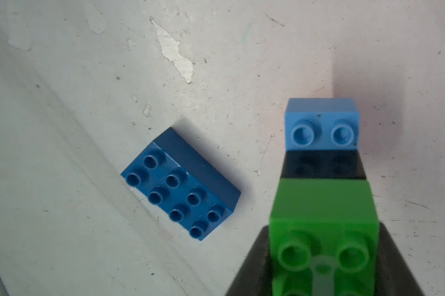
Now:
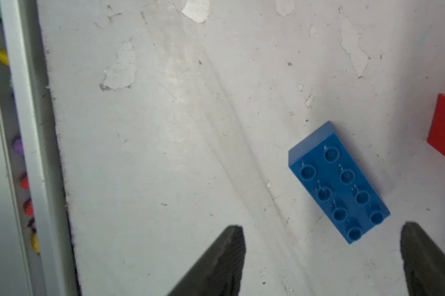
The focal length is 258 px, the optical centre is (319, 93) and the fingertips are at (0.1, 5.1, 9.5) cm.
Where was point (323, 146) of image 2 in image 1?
[144, 154]
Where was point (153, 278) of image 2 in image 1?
[57, 271]
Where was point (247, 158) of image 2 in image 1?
[105, 166]
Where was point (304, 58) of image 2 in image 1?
[130, 71]
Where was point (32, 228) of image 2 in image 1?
out of view
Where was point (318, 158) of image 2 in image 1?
[142, 166]
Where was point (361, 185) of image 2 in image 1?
[195, 187]
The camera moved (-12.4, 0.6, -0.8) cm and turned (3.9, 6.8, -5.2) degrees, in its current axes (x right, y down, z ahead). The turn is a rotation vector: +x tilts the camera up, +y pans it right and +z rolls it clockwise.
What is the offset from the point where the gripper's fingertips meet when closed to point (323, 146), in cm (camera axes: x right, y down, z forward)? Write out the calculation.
Same point in image 1: (144, 154)
Lens distortion: small
With the camera's turn undone = (144, 154) rotated by (-3.9, -6.8, 5.2) degrees = (85, 160)
Shift in x = 85 - 323 = -238 px
Pixels from centre = 85 - 319 = -234 px
Depth = (focal length * move right - pixels from centre * move ahead) / shift = (258 * (-12.4) - (-234) * (-0.8)) / (-238) = (-3199.2 - 187.2) / (-238) = -3386.4 / (-238) = 14.2 cm
Right of the camera ~ 0.2 cm
Down from the camera ~ 2.7 cm
From the fingertips = (right, down, depth) - fingertips = (0.2, 2.7, 14.2) - (0.1, 5.1, 9.5) = (0.1, -2.4, 4.7) cm
Between the fingers? no
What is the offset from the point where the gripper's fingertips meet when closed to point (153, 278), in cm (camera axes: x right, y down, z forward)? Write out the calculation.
Same point in image 1: (57, 271)
Lens distortion: small
With the camera's turn undone = (57, 271) rotated by (-3.9, -6.8, 5.2) degrees = (-52, 297)
Shift in x = -52 - 153 = -205 px
Pixels from centre = -52 - 319 = -371 px
Depth = (focal length * move right - pixels from centre * move ahead) / shift = (258 * (-12.4) - (-371) * (-0.8)) / (-205) = (-3199.2 - 296.8) / (-205) = -3496 / (-205) = 17.1 cm
Right of the camera ~ -11.0 cm
Down from the camera ~ 11.5 cm
From the fingertips = (right, down, depth) - fingertips = (-11.0, 11.5, 17.1) - (0.1, 5.1, 9.5) = (-11.1, 6.4, 7.6) cm
Between the fingers? no
